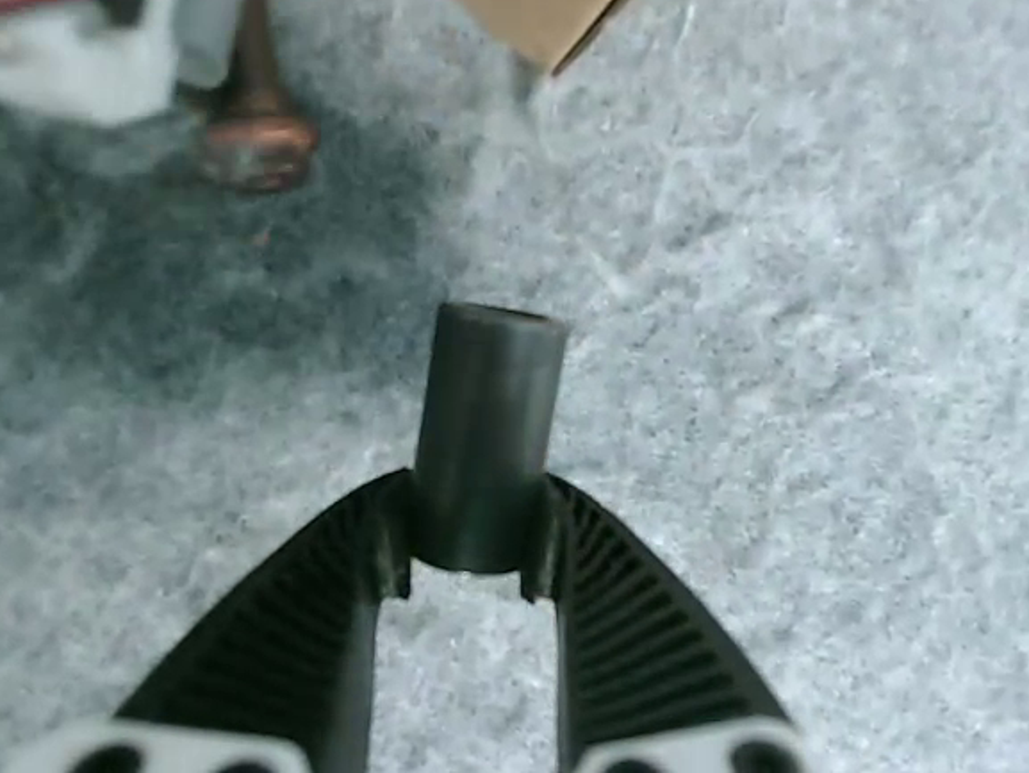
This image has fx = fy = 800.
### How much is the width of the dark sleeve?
1.8 cm

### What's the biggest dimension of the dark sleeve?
3.8 cm

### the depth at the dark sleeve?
11.2 cm

